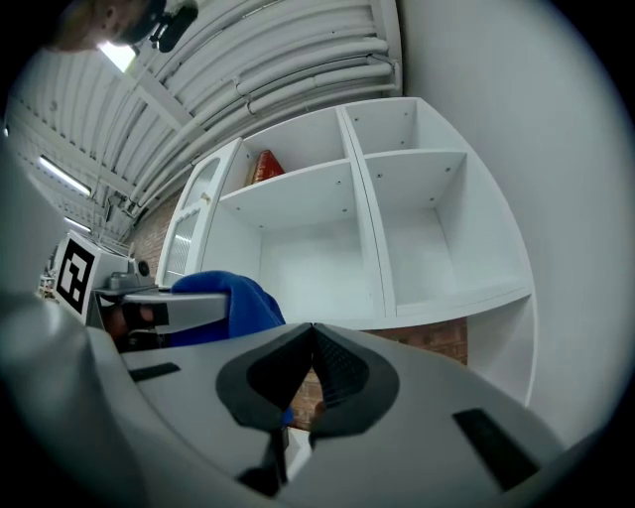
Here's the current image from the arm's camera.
Quick one: depth of the cloth at (253,309)? Tell me briefly. Roughly 13.2cm.
What's the extra depth of point (235,201) beyond point (197,238)? Tell me briefly. Approximately 6.3cm.
Between point (388,262) and point (413,267), which is further from where the shot was taken? Answer in a sentence. That's point (413,267).
Quick one: depth of point (194,244)? Tell me briefly. 33.3cm, roughly.
Estimate the distance from the camera to point (195,212). Answer in a sentence. Its depth is about 39.9cm.
What depth would a depth sensor at the camera report for point (403,165)? Answer in a sentence. The camera is 28.6cm from point (403,165).
